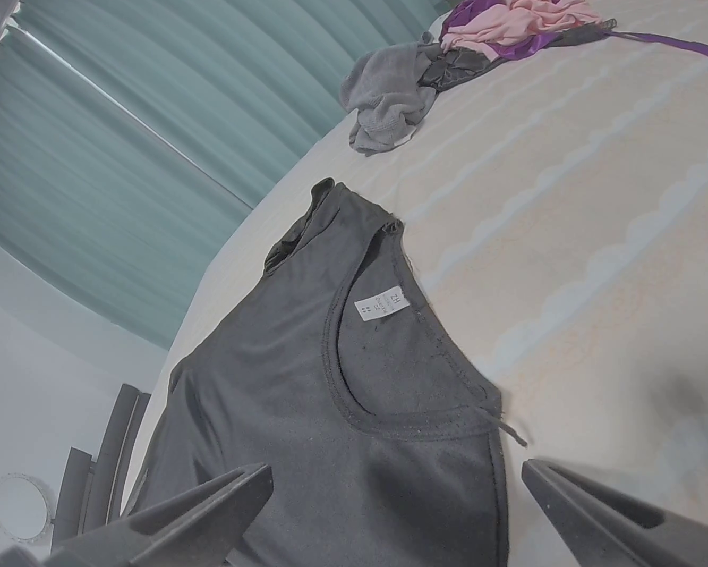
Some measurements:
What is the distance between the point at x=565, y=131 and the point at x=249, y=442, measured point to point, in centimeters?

Roughly 35.3 centimeters

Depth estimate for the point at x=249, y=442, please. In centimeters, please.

Roughly 19.9 centimeters

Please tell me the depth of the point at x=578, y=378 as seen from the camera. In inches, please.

Roughly 3.1 inches

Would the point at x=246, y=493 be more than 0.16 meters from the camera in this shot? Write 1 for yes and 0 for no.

0

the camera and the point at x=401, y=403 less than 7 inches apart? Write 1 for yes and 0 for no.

1

